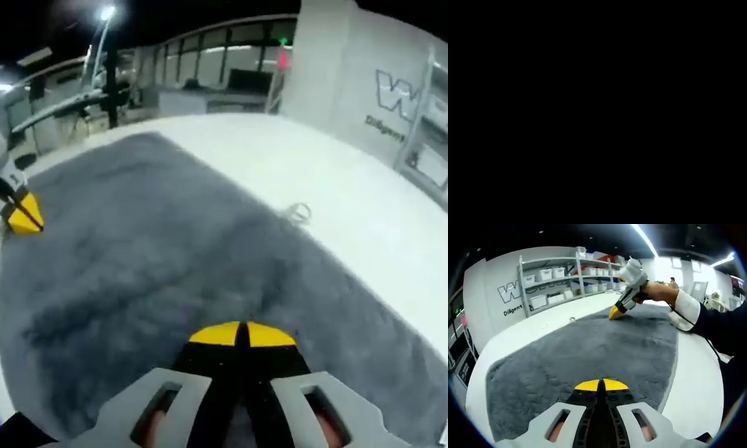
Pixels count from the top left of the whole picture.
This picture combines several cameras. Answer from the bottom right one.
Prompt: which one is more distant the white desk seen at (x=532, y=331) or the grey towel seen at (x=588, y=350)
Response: The white desk

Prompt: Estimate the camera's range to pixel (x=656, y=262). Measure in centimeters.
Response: 364 centimeters

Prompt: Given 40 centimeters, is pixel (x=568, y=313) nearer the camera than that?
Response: No

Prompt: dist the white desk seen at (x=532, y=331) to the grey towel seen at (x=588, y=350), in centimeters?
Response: 32 centimeters

